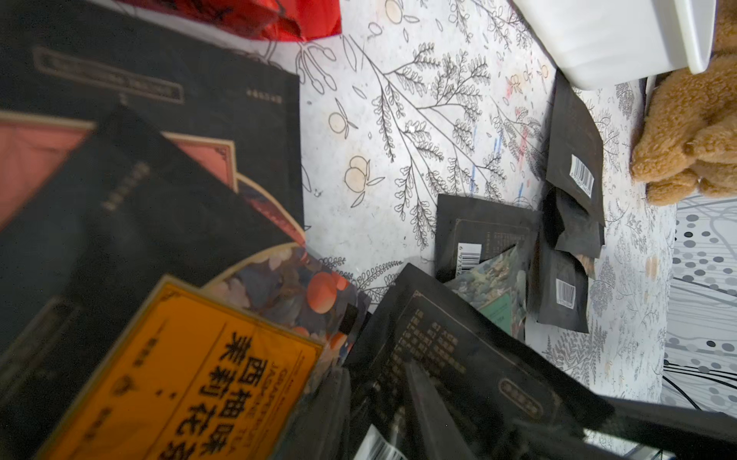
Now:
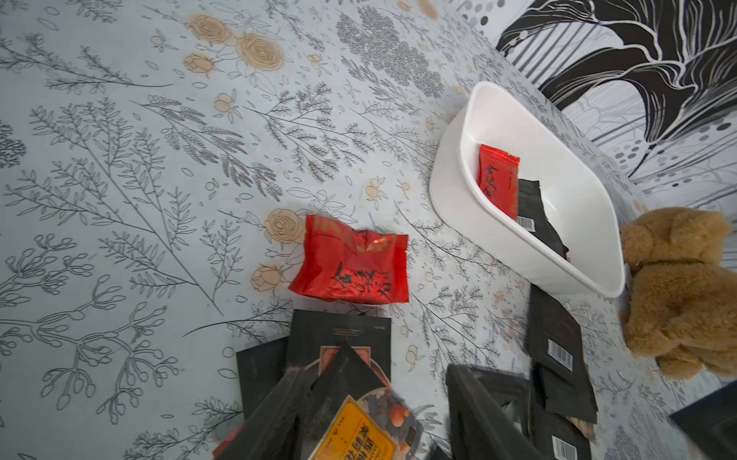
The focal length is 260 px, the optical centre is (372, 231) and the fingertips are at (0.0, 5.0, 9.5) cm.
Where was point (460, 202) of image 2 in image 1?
out of view
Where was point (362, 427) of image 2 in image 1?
[232, 343]
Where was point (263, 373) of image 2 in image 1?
out of view
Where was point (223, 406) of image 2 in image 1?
out of view
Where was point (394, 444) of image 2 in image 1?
[318, 345]
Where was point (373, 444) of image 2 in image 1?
[266, 366]
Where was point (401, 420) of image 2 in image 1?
[331, 298]
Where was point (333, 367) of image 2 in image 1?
[73, 197]
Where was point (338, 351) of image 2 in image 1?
[86, 141]
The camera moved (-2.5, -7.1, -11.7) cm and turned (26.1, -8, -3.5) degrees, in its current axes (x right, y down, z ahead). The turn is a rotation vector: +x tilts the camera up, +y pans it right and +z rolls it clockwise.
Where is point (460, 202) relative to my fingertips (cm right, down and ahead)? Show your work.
Match in image 1: out of view, so can't triangulate
Depth by eye ≈ 23.8 cm
Right of the camera = (x − centre x) × depth ÷ focal length = (460 − 372) × 23.8 ÷ 260 = 8.1 cm
Down from the camera = (y − centre y) × depth ÷ focal length = (202 − 231) × 23.8 ÷ 260 = -2.7 cm
Offset = (right, down, depth) − fingertips = (8.1, -2.7, 23.8) − (0.0, 5.0, 9.5) = (8.1, -7.7, 14.3) cm
Between the fingers? no
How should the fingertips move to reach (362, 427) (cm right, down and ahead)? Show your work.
Match in image 1: (232, 343)
Lens distortion: small
With the camera's turn undone = (232, 343) rotated by (-26.1, 8, 3.5) degrees = (222, 502)
Disparity in x = 222 − 362 = -140 px
Pixels from centre = 222 − 372 = -150 px
Depth = (focal length × move right − pixels from centre × move ahead) ÷ disparity = (260 × (-2.5) − (-150) × (-11.7)) ÷ (-140) = (-650 − 1755) ÷ (-140) = -2405 ÷ (-140) = 17.2 cm
Right of the camera ≈ -0.6 cm
Down from the camera ≈ 12.2 cm
Offset = (right, down, depth) − fingertips = (-0.6, 12.2, 17.2) − (0.0, 5.0, 9.5) = (-0.6, 7.2, 7.7) cm
Between the fingers? no
